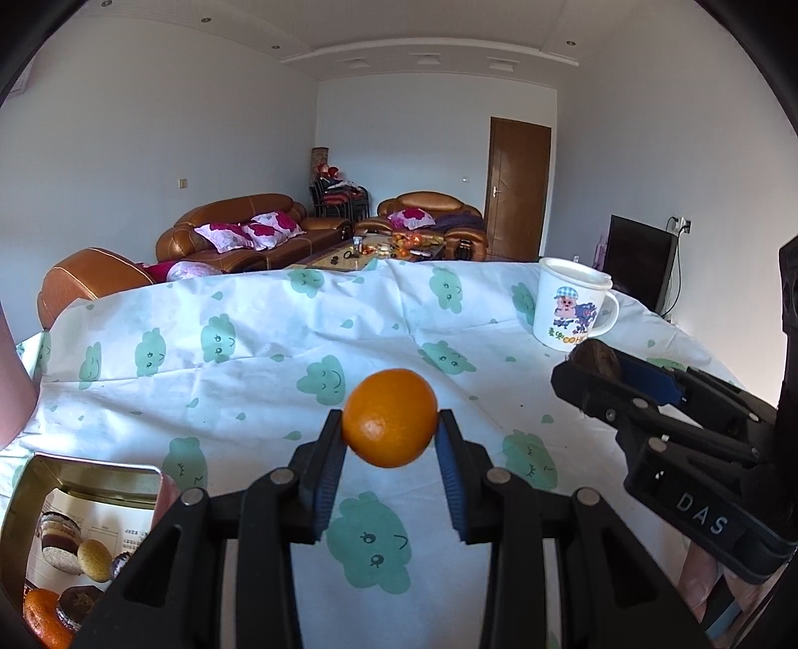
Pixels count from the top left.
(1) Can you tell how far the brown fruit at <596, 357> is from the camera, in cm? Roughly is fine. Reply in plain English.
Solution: That's 12 cm.
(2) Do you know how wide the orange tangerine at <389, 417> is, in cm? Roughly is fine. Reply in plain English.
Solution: Best guess: 4 cm.
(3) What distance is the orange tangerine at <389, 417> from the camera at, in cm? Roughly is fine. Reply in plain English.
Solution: 10 cm or so.
